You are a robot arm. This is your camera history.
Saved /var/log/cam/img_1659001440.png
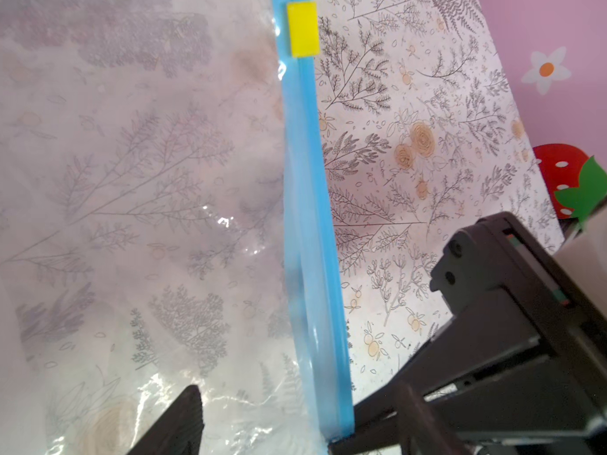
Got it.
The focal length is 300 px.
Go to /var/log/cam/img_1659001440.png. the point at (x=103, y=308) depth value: 17.2 cm.
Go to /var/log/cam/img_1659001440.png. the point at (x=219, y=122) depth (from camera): 22.2 cm.
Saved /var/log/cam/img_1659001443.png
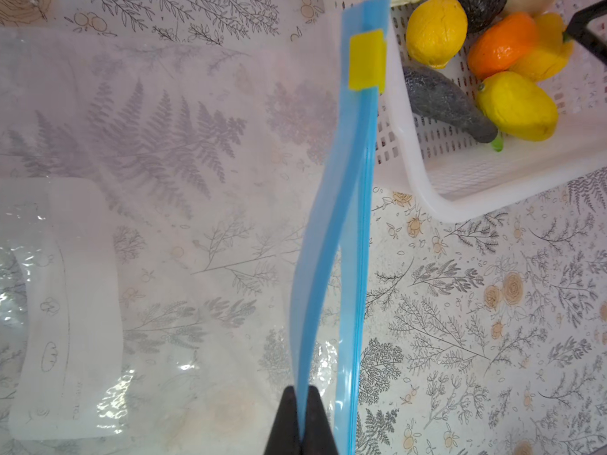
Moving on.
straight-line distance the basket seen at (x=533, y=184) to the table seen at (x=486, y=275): 13.3 cm.
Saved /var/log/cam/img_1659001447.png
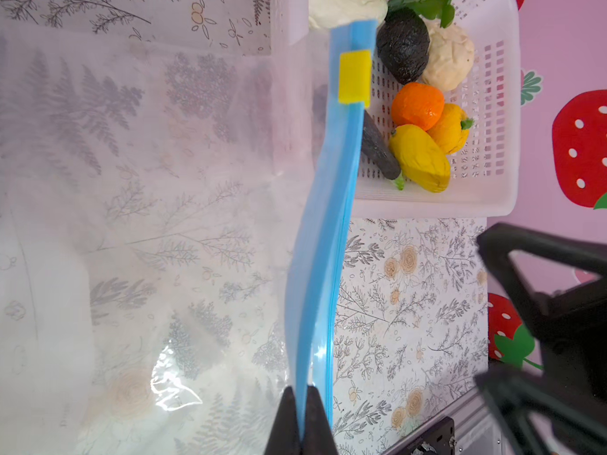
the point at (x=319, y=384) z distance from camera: 9.4 cm.
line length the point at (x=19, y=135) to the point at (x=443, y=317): 54.7 cm.
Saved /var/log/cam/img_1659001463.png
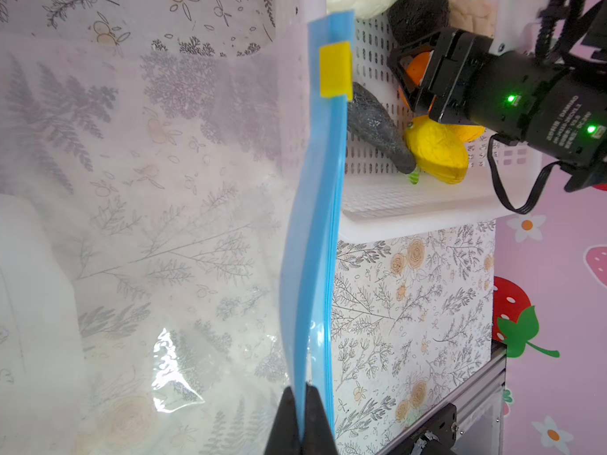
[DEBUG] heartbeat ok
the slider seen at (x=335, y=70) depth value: 8.3 cm.
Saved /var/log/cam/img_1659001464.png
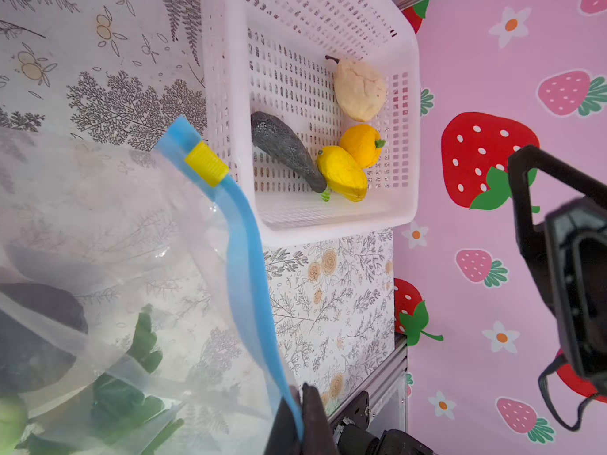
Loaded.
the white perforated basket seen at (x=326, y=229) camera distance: 28.9 cm.
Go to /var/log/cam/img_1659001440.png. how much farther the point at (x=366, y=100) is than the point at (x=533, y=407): 21.2 cm.
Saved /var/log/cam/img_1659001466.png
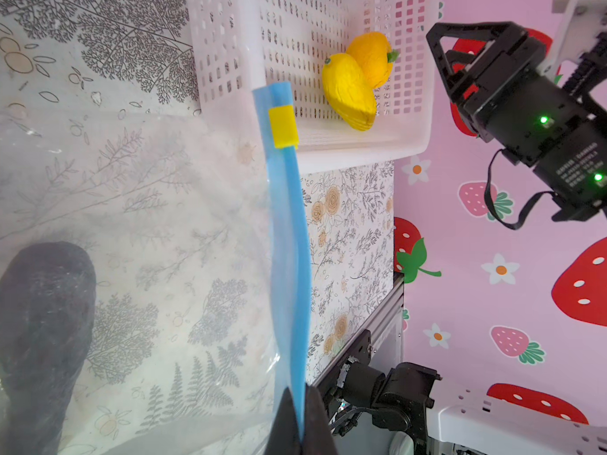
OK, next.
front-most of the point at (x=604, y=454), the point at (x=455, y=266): The point at (x=604, y=454).
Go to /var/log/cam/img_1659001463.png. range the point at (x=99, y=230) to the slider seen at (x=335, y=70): 19.4 cm.
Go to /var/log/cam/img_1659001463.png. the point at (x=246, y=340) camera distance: 27.1 cm.
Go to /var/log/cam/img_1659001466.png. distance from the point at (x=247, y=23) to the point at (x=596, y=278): 67.3 cm.
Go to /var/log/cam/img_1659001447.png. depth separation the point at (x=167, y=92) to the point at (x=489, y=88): 16.8 cm.
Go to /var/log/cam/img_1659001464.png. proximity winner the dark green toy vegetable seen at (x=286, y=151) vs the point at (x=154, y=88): The point at (x=154, y=88).
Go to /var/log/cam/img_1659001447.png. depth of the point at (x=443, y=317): 48.8 cm.
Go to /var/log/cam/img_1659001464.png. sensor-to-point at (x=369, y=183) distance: 50.0 cm.
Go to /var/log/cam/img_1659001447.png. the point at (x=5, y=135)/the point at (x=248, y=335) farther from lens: The point at (x=248, y=335).
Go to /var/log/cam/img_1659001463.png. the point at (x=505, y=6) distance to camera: 23.9 cm.
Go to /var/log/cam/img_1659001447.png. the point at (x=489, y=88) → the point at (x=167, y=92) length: 41.3 cm.
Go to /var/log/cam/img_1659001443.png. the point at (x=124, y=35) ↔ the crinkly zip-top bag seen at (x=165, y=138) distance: 7.3 cm.
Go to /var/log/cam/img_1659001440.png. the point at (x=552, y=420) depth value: 8.7 cm.
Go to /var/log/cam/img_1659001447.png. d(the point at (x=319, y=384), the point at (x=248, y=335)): 21.0 cm.
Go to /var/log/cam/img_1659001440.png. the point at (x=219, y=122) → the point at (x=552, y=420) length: 23.0 cm.
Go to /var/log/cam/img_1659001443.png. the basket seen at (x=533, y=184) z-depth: 26.4 cm.
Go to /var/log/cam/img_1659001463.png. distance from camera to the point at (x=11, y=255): 17.6 cm.
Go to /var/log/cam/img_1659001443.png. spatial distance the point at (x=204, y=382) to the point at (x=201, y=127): 18.9 cm.
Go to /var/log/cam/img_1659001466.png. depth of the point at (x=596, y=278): 51.8 cm.
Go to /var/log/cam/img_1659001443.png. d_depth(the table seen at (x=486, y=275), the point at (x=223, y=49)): 11.4 cm.
